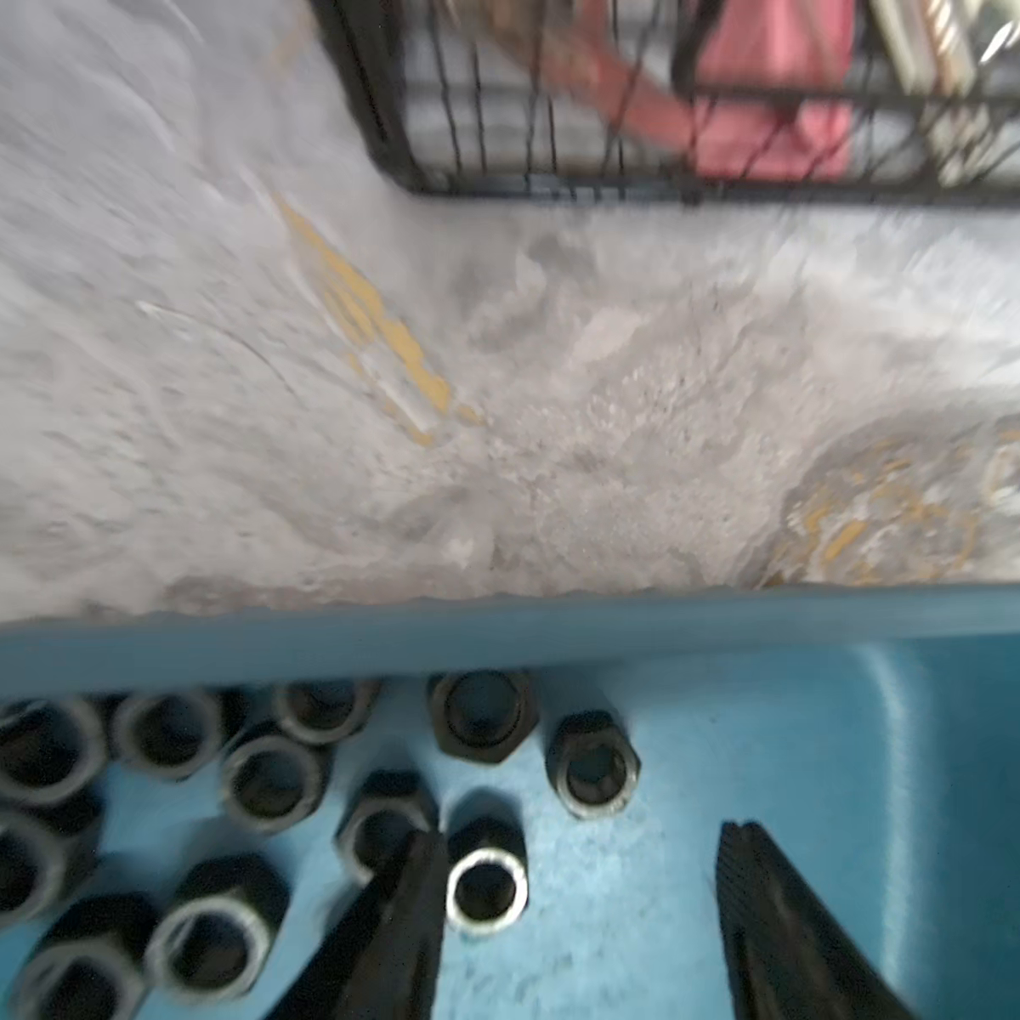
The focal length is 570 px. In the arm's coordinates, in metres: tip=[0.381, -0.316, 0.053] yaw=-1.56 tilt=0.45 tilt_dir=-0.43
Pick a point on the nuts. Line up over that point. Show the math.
Nuts: pixel (482, 886)
Going straight down, the gripper lands at: (561, 780)
Gap right in the picture ≈ -0.016 m
Gap up in the picture ≈ -0.022 m
Picture right, in the arm's axes = (cos(yaw), sin(yaw)) = (cos(-1.56), sin(-1.56)) = (0.011, -1.000)
Picture up, in the arm's axes = (-sin(yaw), cos(yaw)) = (1.000, 0.011)
Move = gap right * picture right + gap up * picture up = -0.016 * (0.011, -1.000) + (-0.022) * (1.000, 0.011) = (-0.022, 0.016) m
Goal = tip + move = (0.381, -0.316) + (-0.022, 0.016) = (0.359, -0.300) m
Distance to move = sqrt((-0.022)^2 + 0.016^2) = 0.027 m
Lined up before moving (within 0.02 m)? 0.027 >= 0.02, so no
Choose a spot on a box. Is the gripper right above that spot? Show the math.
Box: pixel (1018, 795)
Going straight down, the gripper lands at: (561, 780)
Gap right in the picture ≈ 0.085 m
Gap up in the picture ≈ 0.000 m
Picture right, in the arm's axes = (cos(yaw), sin(yaw)) = (cos(-1.56), sin(-1.56)) = (0.011, -1.000)
Picture up, in the arm's axes = (-sin(yaw), cos(yaw)) = (1.000, 0.011)
Move = gap right * picture right + gap up * picture up = 0.085 * (0.011, -1.000) + 0.000 * (1.000, 0.011) = (0.001, -0.085) m
Goal = tip + move = (0.381, -0.316) + (0.001, -0.085) = (0.382, -0.401) m
Distance to move = sqrt(0.001^2 + (-0.085)^2) = 0.085 m
Lined up (within 0.02 m)? 0.085 >= 0.02, so no
